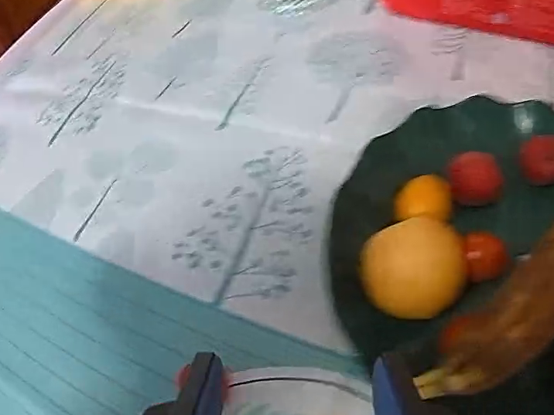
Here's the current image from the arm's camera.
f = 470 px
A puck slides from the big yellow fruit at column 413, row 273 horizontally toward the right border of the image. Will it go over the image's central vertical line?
no
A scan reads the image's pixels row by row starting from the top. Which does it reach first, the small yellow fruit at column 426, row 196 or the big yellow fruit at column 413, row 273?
the small yellow fruit
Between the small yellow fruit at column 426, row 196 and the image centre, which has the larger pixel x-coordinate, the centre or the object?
the object
